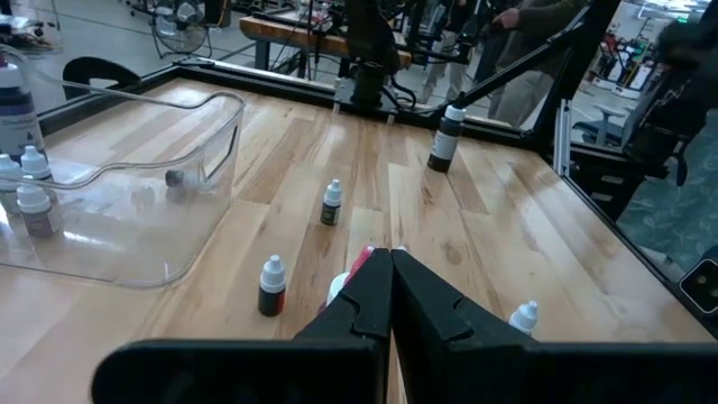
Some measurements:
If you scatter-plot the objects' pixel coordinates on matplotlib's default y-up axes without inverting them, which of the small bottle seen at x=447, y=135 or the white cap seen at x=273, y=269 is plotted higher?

The white cap.

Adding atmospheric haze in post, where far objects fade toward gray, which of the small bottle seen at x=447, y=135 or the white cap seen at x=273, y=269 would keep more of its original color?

The white cap.

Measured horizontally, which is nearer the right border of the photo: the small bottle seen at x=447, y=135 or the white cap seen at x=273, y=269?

The small bottle.

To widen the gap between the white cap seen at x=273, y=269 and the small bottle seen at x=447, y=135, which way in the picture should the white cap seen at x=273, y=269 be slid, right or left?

Left.

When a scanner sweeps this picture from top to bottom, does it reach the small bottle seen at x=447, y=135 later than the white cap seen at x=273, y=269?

No.

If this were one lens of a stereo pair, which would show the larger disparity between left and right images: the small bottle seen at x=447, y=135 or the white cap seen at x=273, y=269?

The white cap.

